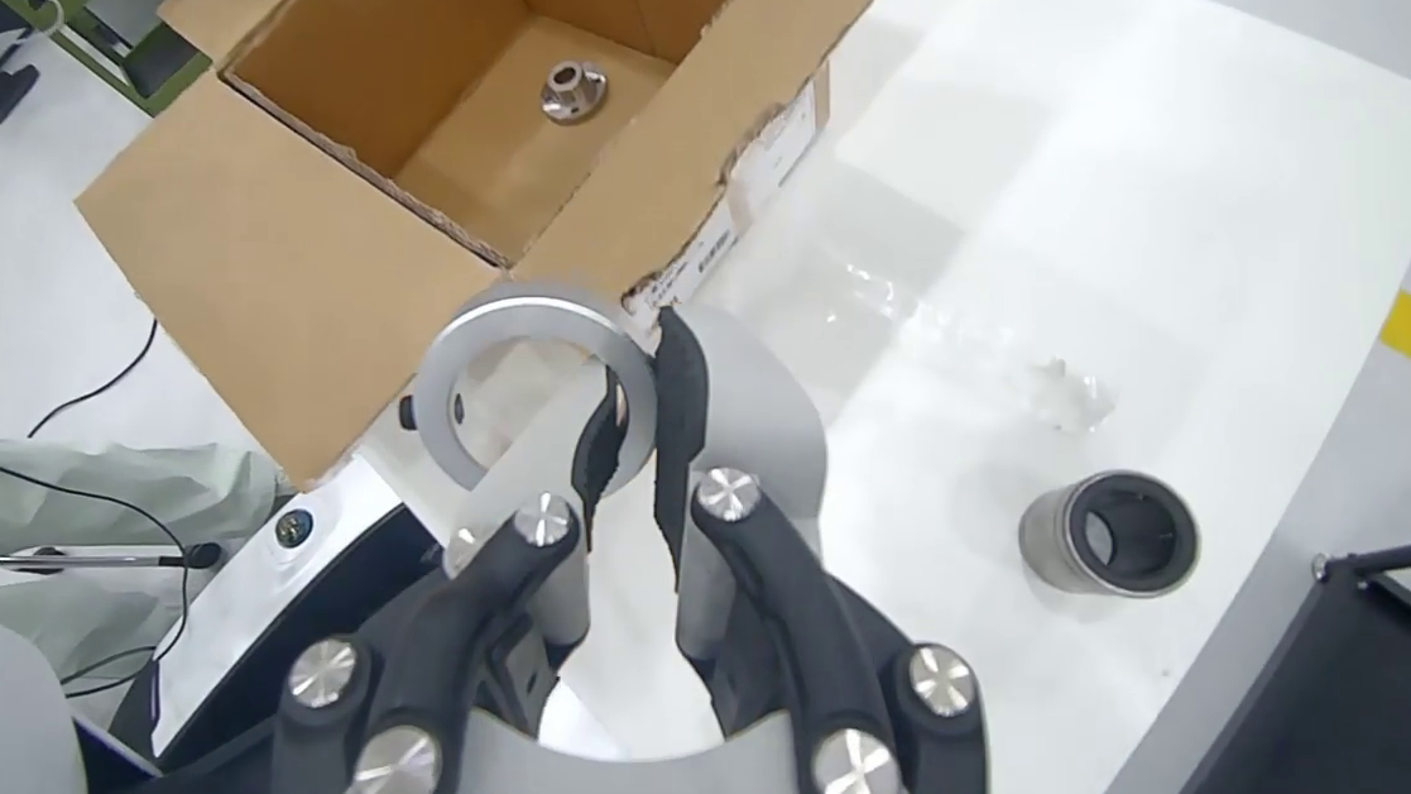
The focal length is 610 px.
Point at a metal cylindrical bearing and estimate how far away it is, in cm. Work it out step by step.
Position in the image: (1118, 534)
Endpoints: (1109, 472), (1109, 593)
Size in pixels = 593 - 472 = 121 px
Real size ≈ 4.9 cm
Depth = focal length · real size / size in pixels = 610 · 4.9 / 121 = 24.7 cm
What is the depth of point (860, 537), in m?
0.331
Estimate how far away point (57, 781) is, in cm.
31.0
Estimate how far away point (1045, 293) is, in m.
0.338
